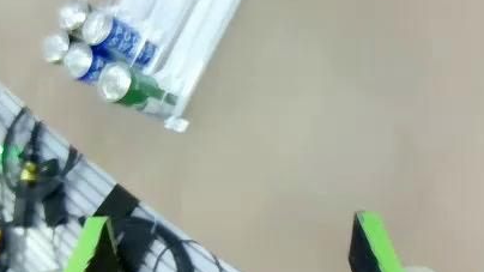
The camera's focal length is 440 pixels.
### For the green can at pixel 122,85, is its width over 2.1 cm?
Yes.

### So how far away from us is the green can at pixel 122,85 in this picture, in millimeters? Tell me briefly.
The distance from the camera to the green can at pixel 122,85 is 537 mm.

